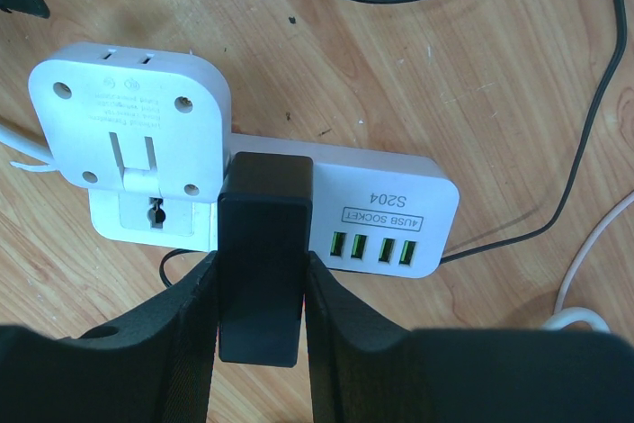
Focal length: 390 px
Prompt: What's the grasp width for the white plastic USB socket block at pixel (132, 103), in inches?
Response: 2.6 inches

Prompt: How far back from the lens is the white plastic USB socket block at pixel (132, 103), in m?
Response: 0.127 meters

